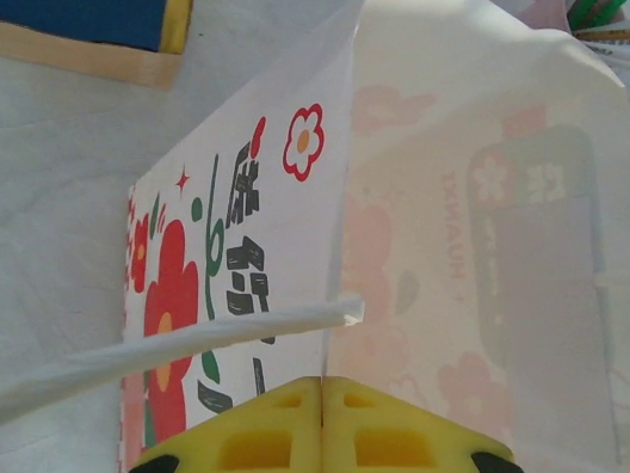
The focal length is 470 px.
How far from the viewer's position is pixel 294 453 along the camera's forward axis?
64 millimetres

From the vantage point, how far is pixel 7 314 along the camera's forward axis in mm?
297

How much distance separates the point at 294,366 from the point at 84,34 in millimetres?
274

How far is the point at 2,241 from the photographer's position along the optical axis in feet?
0.98

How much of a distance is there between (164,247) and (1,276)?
0.15 metres

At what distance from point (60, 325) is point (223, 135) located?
0.22 metres

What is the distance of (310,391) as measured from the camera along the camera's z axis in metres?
0.08

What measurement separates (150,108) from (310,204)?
287mm

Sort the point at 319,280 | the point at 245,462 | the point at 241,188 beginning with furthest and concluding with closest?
the point at 241,188
the point at 319,280
the point at 245,462

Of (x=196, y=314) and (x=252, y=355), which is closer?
(x=252, y=355)

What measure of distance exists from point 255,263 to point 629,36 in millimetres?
444

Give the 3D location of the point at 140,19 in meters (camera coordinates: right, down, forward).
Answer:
(-0.118, -0.146, 0.310)

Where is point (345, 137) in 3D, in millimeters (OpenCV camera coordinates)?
(6, -21, 98)

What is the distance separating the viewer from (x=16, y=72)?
31.3 centimetres

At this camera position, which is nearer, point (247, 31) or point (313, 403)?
point (313, 403)

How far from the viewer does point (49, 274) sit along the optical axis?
31.0cm

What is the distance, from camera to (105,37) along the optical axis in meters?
0.29

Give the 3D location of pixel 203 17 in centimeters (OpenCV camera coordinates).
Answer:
(-9.1, -17.8, 37.6)

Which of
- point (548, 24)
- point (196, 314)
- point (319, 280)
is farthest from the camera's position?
point (548, 24)

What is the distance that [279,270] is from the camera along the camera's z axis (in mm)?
117

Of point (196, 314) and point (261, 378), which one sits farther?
point (196, 314)

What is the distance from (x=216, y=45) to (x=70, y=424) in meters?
0.30

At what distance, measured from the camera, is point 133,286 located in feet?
0.91
